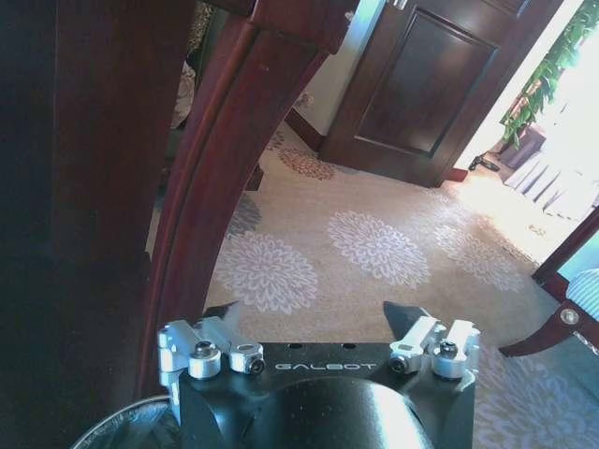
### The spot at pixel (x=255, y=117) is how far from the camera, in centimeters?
29.4 centimeters, roughly.

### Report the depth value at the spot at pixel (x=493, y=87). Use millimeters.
1945 millimeters.

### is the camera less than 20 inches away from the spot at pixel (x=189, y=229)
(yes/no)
Yes.

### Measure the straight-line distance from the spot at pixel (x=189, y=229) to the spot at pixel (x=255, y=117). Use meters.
~0.152 meters

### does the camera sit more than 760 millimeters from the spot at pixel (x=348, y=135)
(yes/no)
Yes.

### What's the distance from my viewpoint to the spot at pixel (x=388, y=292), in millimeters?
That's 1221 millimeters.

